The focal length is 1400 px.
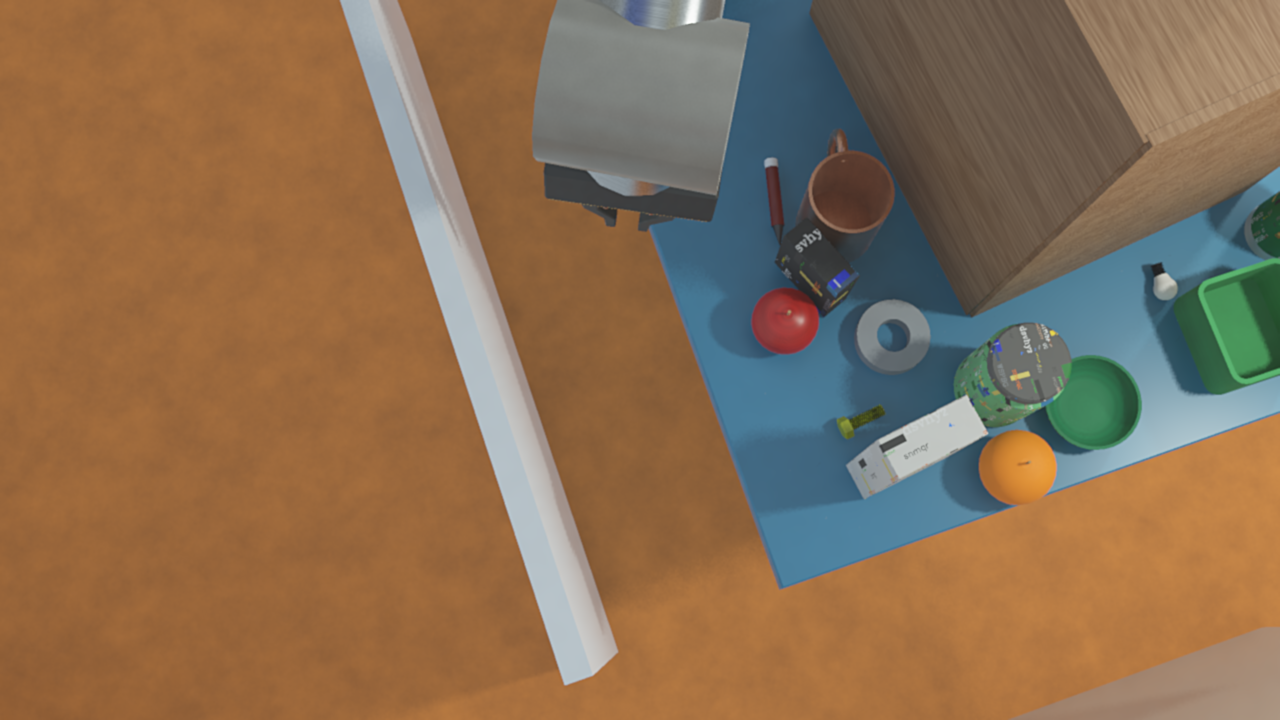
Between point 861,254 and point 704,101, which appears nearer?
point 704,101

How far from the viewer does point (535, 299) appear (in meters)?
2.023

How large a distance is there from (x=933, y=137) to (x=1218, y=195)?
0.962ft

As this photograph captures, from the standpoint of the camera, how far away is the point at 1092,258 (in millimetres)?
1322

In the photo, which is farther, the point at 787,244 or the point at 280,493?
the point at 280,493

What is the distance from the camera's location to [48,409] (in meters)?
1.993

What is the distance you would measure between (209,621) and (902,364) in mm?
1108

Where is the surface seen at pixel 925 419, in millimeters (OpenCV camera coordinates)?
(233, 49, 1142)

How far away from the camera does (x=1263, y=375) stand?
1.268 m

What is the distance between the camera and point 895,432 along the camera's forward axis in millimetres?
1140

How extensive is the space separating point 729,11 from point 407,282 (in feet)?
2.604

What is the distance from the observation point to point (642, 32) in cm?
83.1

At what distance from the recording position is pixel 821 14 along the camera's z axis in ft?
4.480

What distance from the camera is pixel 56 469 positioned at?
6.486 ft

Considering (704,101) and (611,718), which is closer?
(704,101)

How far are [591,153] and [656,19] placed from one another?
0.291 ft

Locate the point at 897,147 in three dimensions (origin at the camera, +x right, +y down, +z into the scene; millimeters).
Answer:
(244, -201, 1321)
